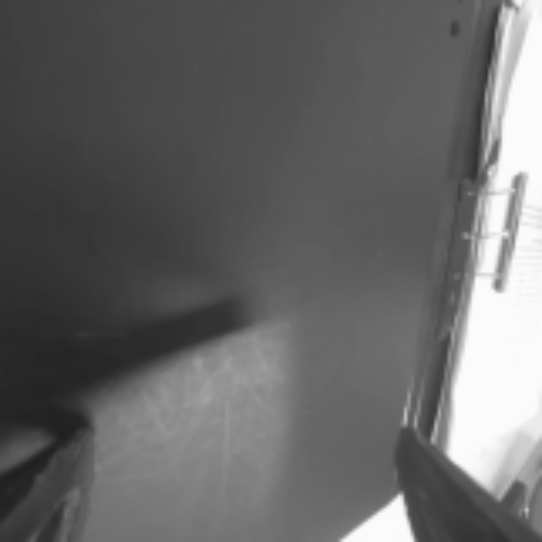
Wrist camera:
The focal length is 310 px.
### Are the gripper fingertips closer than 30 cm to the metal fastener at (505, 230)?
yes

